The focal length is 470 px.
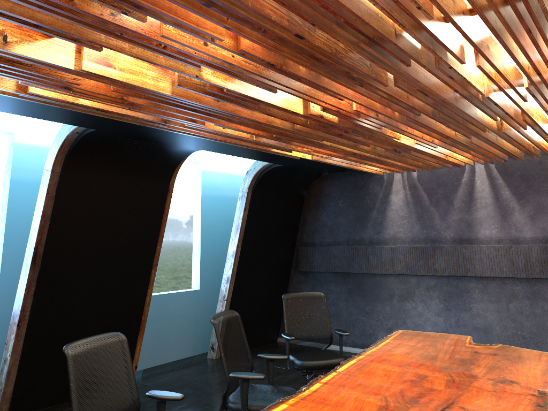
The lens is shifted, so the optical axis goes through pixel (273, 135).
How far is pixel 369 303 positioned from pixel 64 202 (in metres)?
5.15

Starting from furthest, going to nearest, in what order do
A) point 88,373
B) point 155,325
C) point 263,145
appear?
point 155,325 → point 263,145 → point 88,373

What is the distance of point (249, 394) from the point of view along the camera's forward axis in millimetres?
4011

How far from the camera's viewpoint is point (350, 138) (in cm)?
513

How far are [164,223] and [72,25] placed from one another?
4.45m

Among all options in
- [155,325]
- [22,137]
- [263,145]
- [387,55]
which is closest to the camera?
[387,55]

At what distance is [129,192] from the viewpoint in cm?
598

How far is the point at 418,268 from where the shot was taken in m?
7.43

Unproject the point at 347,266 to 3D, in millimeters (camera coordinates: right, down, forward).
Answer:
(1285, 2299, 8196)

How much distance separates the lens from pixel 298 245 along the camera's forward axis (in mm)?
8925

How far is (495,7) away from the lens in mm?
2213

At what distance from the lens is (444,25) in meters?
2.72

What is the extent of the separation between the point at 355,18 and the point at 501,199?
18.2 feet

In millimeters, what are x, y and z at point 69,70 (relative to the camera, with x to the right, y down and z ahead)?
(-1306, -411, 3002)

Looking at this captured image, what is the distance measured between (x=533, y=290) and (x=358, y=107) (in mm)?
4434

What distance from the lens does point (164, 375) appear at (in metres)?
6.72

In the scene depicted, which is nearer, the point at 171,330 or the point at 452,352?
the point at 452,352

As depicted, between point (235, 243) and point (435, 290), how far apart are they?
3221mm

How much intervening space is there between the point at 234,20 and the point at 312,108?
1.86 m

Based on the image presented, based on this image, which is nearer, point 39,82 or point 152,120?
point 39,82

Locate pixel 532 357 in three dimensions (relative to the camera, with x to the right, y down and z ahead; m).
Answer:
(2.26, 1.95, 4.10)

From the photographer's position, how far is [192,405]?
5.46 metres

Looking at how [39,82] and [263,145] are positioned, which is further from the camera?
[263,145]
